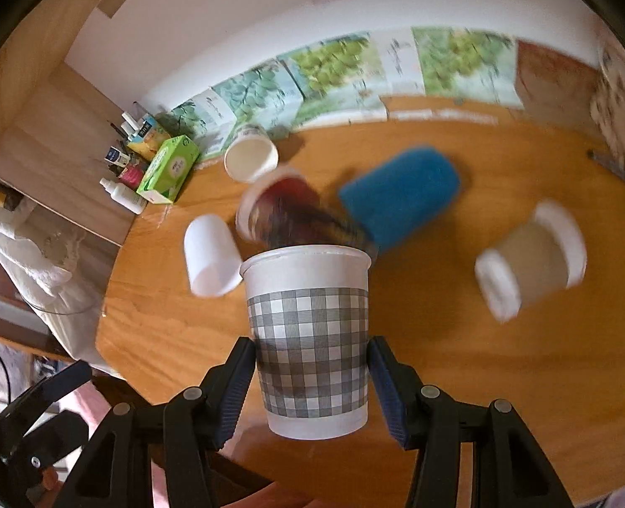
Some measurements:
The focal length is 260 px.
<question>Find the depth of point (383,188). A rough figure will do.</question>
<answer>Point (383,188) sits about 20 cm away.</answer>
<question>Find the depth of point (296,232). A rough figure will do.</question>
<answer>Point (296,232) sits about 20 cm away.</answer>
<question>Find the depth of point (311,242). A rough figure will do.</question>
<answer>Point (311,242) sits about 20 cm away.</answer>
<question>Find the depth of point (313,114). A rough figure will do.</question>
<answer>Point (313,114) sits about 37 cm away.</answer>
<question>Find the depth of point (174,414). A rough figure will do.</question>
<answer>Point (174,414) sits about 6 cm away.</answer>
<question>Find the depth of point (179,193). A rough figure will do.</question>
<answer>Point (179,193) sits about 44 cm away.</answer>
